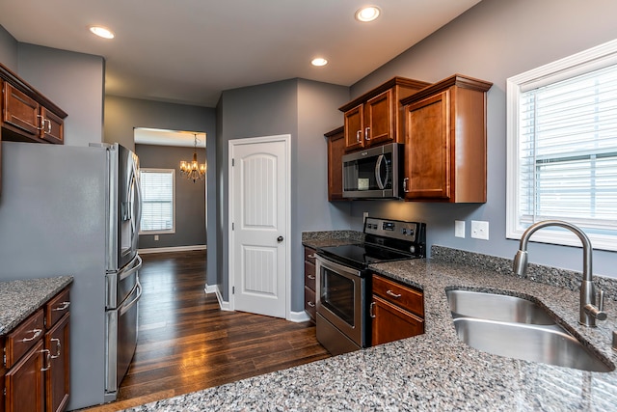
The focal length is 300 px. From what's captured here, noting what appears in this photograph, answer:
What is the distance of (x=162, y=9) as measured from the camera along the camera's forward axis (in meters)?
2.17

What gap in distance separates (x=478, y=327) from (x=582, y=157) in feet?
3.54

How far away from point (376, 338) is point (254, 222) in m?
2.03

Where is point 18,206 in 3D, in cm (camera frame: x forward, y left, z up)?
(183, 177, 0)

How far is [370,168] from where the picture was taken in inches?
101

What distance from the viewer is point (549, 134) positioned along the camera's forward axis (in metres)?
1.74

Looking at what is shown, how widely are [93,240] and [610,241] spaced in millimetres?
2923

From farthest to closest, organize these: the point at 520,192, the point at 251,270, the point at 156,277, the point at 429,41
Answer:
the point at 156,277
the point at 251,270
the point at 429,41
the point at 520,192

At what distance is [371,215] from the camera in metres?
3.28

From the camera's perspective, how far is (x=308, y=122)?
3.47 meters

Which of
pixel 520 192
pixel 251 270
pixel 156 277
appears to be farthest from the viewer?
pixel 156 277

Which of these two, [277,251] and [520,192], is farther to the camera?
[277,251]

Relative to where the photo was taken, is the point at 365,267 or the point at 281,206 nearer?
the point at 365,267

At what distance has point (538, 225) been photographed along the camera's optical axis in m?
1.11

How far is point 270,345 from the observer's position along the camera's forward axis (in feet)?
9.22

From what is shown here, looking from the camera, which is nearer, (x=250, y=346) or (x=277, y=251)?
(x=250, y=346)

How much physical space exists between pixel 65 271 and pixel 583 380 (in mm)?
2553

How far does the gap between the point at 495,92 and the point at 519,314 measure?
1402 millimetres

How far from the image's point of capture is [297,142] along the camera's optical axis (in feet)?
11.2

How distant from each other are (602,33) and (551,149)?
1.92ft

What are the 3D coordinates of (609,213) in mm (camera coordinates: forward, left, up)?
(1479, -1489, -38)

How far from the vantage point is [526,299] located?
148cm

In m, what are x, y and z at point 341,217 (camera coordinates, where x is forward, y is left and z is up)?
(3.67, -0.41, -0.14)
